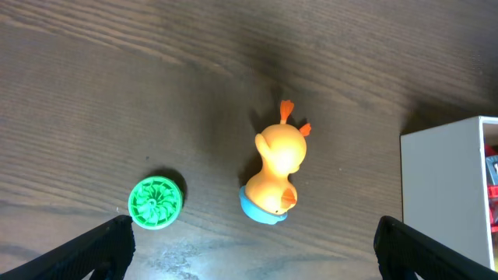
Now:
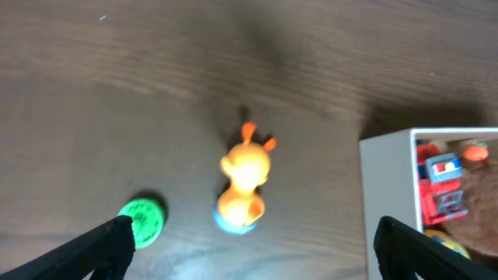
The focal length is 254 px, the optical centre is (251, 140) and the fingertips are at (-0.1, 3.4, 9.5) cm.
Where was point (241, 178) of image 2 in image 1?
[276, 161]
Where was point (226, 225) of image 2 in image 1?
[253, 212]
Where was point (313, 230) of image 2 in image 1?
[346, 229]
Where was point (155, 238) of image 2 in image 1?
[172, 220]
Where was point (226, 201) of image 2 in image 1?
[256, 185]
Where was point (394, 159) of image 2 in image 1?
[453, 152]
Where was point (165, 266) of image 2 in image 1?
[177, 256]
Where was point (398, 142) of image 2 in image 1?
[461, 132]
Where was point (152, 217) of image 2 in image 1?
[170, 197]
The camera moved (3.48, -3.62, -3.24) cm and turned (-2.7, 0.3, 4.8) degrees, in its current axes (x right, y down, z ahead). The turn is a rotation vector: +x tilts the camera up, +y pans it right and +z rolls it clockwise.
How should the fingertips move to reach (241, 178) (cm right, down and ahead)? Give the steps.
Match in image 1: (276, 161)
Lens distortion: small
With the camera's turn undone = (276, 161) rotated by (2.7, -0.3, -4.8) degrees = (276, 147)
Disparity in x = 276 - 241 = 35 px
Pixels from centre = 276 - 251 = 25 px
Depth = (focal length * move right - pixels from centre * move ahead) / disparity = (254 * 3.48 - 25 * (-3.24)) / 35 = (883.92 - (-81)) / 35 = 964.92 / 35 = 27.6 cm
Right of the camera = (x - centre x) * depth / focal length = (241 - 251) * 27.6 / 254 = -1.1 cm
Down from the camera = (y - centre y) * depth / focal length = (178 - 140) * 27.6 / 254 = 4.1 cm
From the fingertips = (right, down, depth) - fingertips = (-1.1, 4.1, 27.6) - (-0.1, 3.4, 9.5) = (-1.0, 0.7, 18.1) cm
Between the fingers? no
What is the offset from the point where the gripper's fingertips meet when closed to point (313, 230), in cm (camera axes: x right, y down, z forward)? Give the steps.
Match in image 1: (346, 229)
Lens distortion: small
With the camera's turn undone = (346, 229) rotated by (2.7, -0.3, -4.8) degrees = (350, 208)
Disparity in x = 350 - 313 = 37 px
Pixels from centre = 350 - 251 = 99 px
Depth = (focal length * move right - pixels from centre * move ahead) / disparity = (254 * 3.48 - 99 * (-3.24)) / 37 = (883.92 - (-320.76)) / 37 = 1204.68 / 37 = 32.6 cm
Right of the camera ~ 8.0 cm
Down from the camera ~ 11.7 cm
From the fingertips = (right, down, depth) - fingertips = (8.0, 11.7, 32.6) - (-0.1, 3.4, 9.5) = (8.1, 8.3, 23.1) cm
Between the fingers? no
